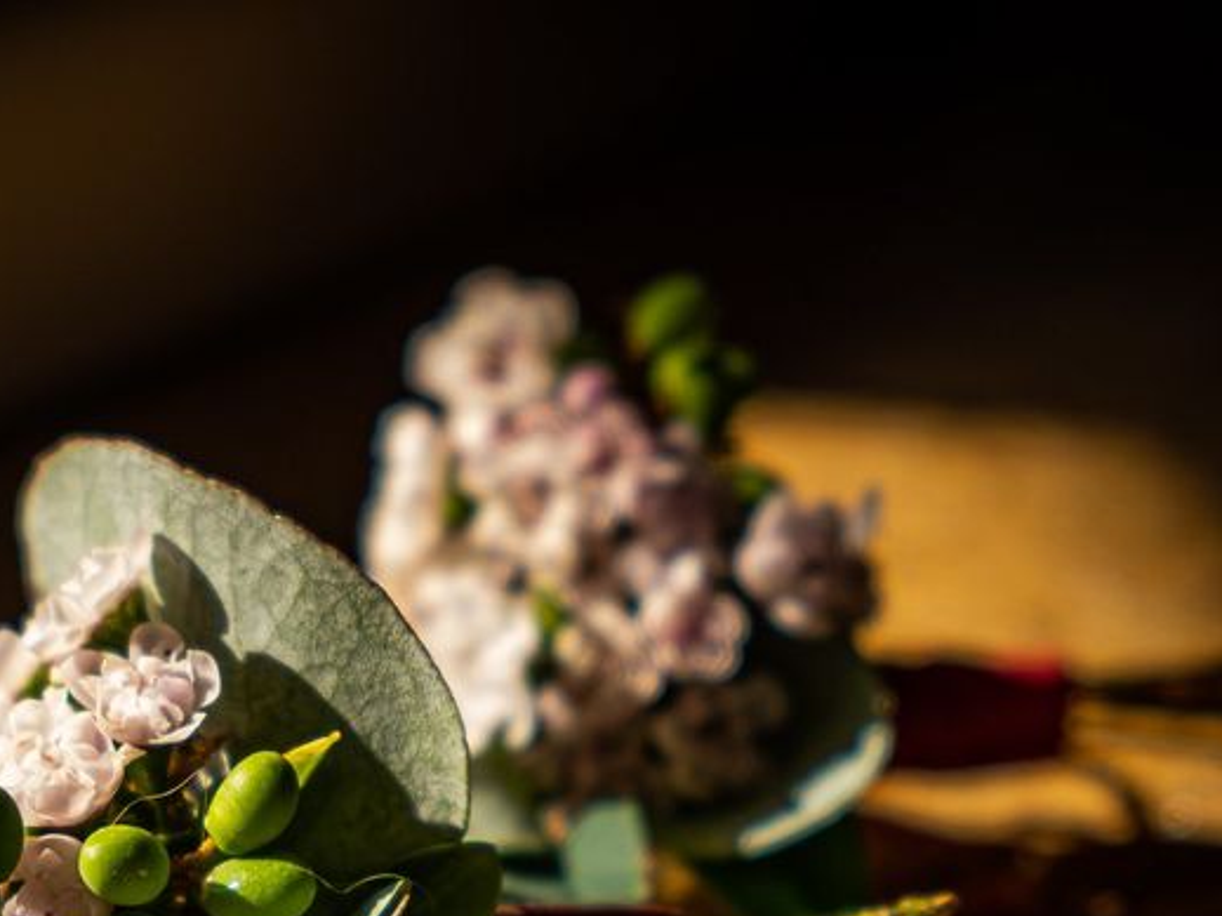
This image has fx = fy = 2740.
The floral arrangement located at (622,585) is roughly 5.3 cm across.
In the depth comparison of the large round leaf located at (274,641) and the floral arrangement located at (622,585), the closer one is the large round leaf.
